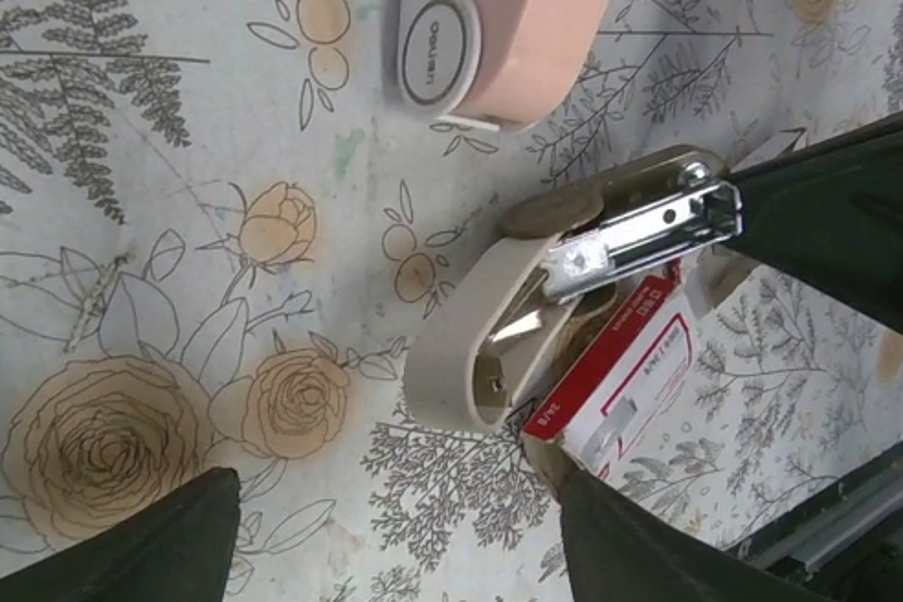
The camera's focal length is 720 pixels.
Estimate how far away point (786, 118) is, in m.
0.266
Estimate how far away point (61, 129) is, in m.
0.122
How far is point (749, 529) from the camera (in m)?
0.325
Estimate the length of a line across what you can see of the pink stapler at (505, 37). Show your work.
Actual span ≈ 4.2 cm
Edges: (399, 37), (593, 37)
Apparent span = 593 - 399 = 194 px
